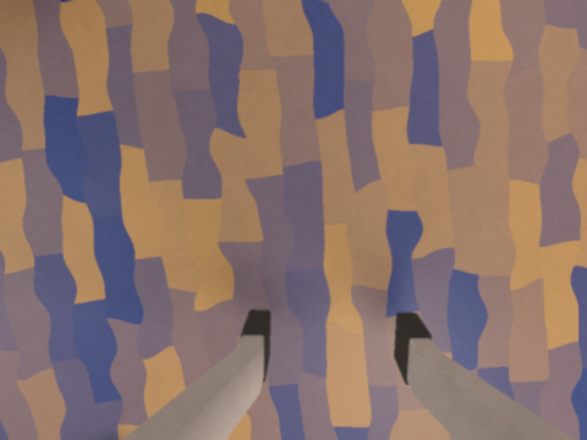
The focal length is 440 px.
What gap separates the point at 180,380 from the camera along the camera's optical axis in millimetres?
171

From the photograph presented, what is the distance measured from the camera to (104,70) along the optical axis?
159 millimetres

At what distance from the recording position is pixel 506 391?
6.51 inches

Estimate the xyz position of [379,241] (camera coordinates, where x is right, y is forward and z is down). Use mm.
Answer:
(32, 161, 8)

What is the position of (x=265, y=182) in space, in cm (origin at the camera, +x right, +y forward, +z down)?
(-1.0, 16.0, -1.3)

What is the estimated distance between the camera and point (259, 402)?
17.1 cm

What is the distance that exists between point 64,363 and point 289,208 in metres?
0.104

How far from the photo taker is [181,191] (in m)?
0.162

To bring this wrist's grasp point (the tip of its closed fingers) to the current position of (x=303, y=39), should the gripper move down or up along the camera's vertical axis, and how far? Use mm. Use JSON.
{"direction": "up", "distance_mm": 101}

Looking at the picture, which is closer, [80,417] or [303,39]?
[303,39]

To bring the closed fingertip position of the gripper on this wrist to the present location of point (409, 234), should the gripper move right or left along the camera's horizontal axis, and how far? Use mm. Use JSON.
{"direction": "right", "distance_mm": 29}

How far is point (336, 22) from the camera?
0.153 m

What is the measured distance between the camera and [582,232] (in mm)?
157

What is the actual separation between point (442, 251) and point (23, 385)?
0.543 ft

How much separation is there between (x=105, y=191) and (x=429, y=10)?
0.428 feet

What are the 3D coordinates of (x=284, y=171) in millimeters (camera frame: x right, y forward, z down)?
(-3, 160, -17)

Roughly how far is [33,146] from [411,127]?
0.134 metres

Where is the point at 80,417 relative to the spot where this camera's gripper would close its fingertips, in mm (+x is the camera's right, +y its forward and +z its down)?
(-95, 27, 37)

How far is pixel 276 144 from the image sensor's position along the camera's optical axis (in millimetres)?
159

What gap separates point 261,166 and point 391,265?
60mm

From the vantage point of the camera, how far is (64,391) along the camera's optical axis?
0.570ft

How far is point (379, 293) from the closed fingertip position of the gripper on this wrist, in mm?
27

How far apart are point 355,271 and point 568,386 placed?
93 millimetres
